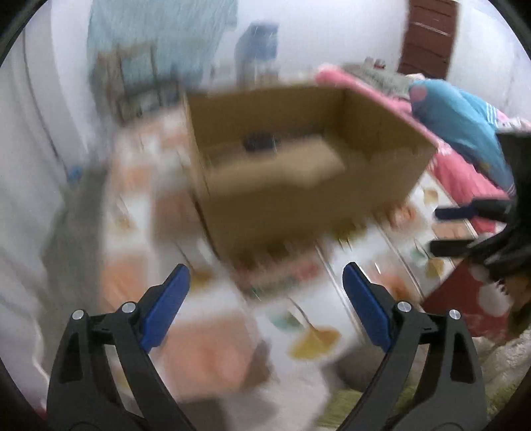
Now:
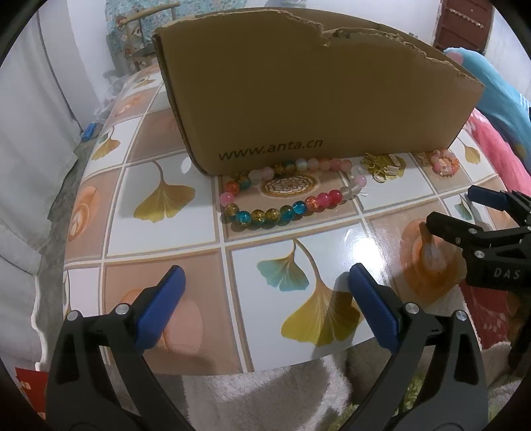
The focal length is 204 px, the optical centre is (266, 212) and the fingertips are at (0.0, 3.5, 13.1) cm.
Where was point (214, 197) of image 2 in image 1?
[231, 275]
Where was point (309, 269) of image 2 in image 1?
[302, 319]
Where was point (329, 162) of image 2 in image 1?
[307, 240]
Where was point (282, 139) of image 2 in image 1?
[275, 233]
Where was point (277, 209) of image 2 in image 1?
[276, 281]
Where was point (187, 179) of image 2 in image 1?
[207, 262]
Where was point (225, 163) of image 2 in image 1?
[235, 251]
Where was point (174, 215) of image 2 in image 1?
[202, 290]
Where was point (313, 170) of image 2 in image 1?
[297, 249]
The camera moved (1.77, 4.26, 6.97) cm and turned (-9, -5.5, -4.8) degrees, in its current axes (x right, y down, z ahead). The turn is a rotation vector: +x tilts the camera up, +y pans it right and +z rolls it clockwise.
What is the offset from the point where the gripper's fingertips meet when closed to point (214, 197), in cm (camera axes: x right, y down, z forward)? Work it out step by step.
Same point in image 1: (231, 275)
Lens distortion: too large to triangulate
Depth ≈ 14.5 cm
Right of the camera = (x − centre x) × depth / focal length = (214 − 266) × 14.5 / 204 = -3.7 cm
Down from the camera = (y − centre y) × depth / focal length = (197 − 212) × 14.5 / 204 = -1.1 cm
Offset = (right, down, depth) − fingertips = (-3.7, -1.1, 14.5) − (0.0, 3.5, 13.1) = (-3.7, -4.6, 1.4) cm
Between the fingers? no
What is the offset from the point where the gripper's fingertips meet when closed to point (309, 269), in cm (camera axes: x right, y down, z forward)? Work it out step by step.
Same point in image 1: (302, 319)
Lens distortion: too large to triangulate
Depth ≈ 11.7 cm
Right of the camera ≈ 2.6 cm
Down from the camera ≈ 3.5 cm
Offset = (right, down, depth) − fingertips = (2.6, 3.5, 11.7) − (0.0, 3.5, 13.1) = (2.6, 0.0, -1.4) cm
Between the fingers? maybe
